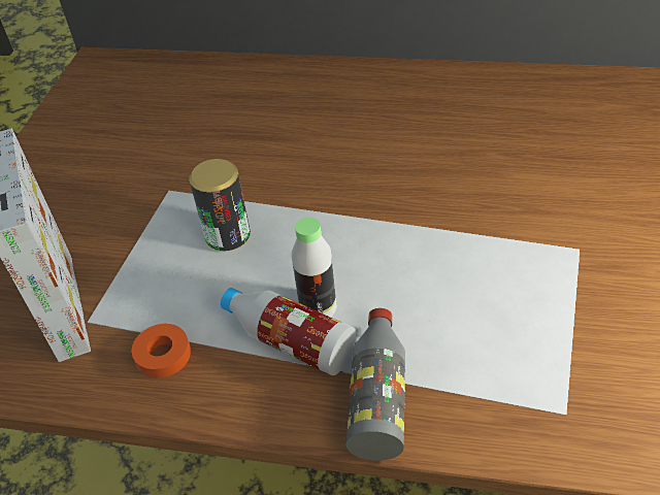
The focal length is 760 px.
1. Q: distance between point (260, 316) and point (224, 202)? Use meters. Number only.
0.179
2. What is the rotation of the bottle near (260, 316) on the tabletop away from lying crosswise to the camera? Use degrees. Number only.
32
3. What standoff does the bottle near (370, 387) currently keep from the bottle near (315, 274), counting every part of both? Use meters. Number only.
0.054
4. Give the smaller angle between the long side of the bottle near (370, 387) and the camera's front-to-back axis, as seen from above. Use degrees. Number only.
9
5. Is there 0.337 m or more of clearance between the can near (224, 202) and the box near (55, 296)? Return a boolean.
False
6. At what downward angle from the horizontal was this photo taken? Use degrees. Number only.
46
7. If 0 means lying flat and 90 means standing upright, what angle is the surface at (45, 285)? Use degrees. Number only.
90
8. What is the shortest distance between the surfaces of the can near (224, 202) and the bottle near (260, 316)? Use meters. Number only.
0.101
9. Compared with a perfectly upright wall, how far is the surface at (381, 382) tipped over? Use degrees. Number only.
80
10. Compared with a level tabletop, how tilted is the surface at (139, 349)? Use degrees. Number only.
0
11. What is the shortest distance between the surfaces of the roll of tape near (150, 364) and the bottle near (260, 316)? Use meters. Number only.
0.055
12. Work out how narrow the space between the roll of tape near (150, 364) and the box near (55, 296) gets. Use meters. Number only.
0.062
